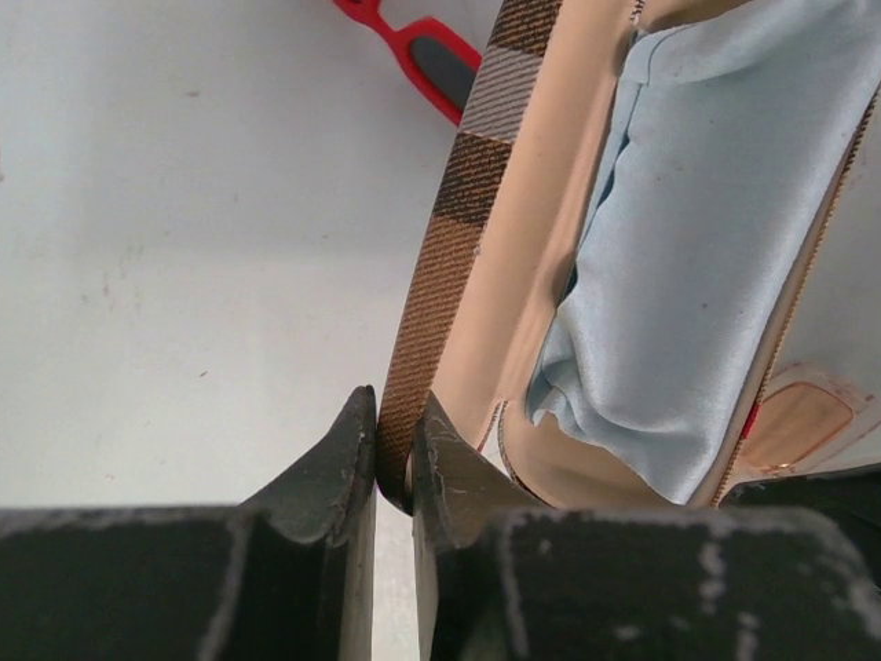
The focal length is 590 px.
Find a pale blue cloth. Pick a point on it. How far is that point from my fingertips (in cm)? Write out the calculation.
Where the fingertips would meet: at (396, 403), depth ≈ 14.9 cm
Pale blue cloth: at (745, 88), depth ≈ 14.5 cm
Forward = object depth − fingertip depth = 14.5 − 14.9 = -0.4 cm
Right of the fingertips ≈ 8.6 cm
Down from the fingertips ≈ -7.8 cm
Total distance = √(forward² + right² + down²) = √((-0.4)² + 8.6² + (-7.8)²) = 11.6 cm
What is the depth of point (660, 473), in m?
0.156
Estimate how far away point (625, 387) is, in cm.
16.0
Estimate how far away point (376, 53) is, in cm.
25.3
